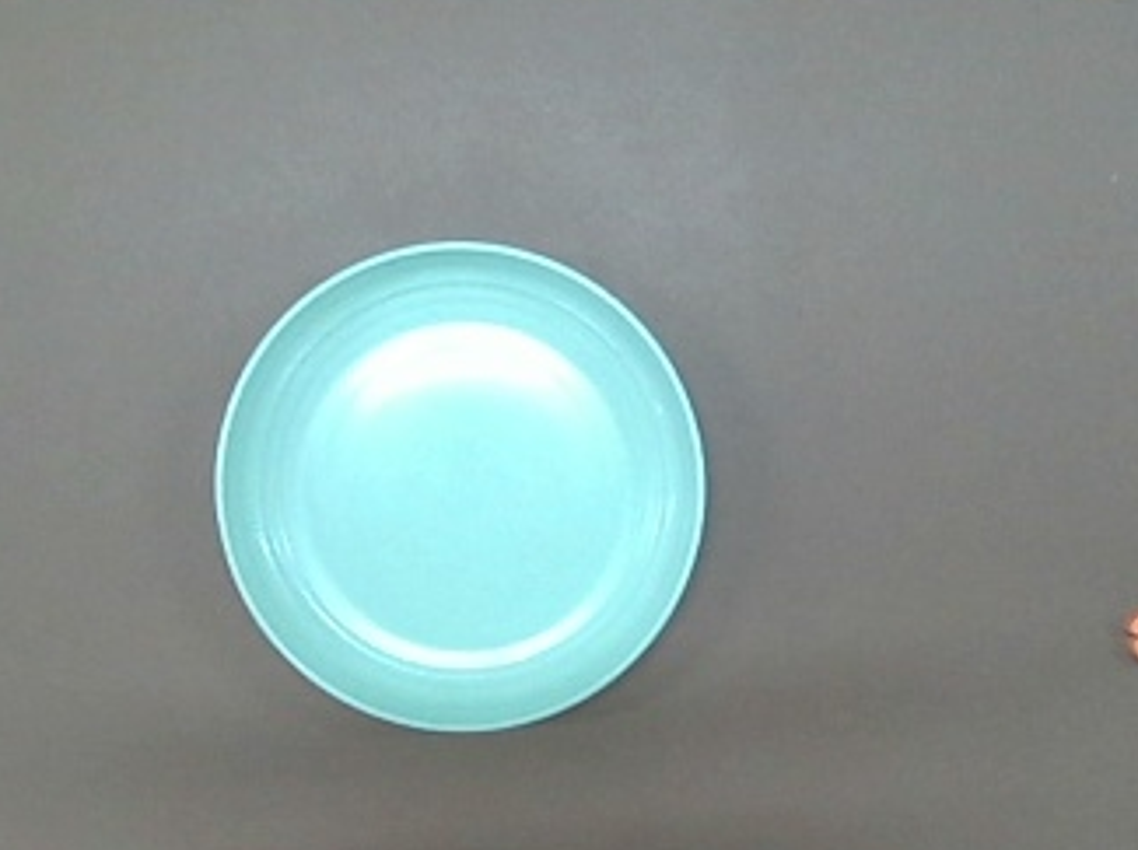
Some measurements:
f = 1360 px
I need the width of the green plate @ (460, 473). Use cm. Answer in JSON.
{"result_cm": 19.5}

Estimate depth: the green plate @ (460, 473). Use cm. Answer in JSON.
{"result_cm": 56.6}

